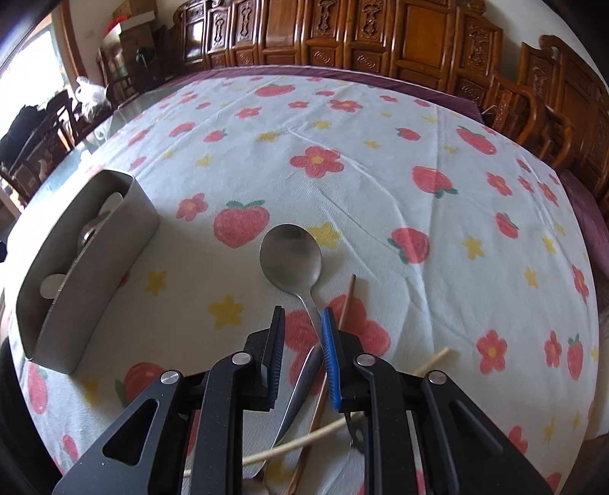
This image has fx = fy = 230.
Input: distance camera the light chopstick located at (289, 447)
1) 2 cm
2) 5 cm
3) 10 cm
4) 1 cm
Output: 3
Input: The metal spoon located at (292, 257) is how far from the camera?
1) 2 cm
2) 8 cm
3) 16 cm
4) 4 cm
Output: 3
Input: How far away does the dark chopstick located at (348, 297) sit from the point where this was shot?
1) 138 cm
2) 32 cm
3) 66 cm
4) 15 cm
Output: 4
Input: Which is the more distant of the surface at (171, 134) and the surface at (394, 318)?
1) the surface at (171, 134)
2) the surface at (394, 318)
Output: 1
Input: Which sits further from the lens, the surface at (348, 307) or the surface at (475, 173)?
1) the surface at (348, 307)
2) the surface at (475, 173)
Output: 2
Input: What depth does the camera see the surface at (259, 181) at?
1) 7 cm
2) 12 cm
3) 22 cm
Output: 3
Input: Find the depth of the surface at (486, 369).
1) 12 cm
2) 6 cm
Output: 1
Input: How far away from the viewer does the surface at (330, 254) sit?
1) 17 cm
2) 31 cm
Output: 1
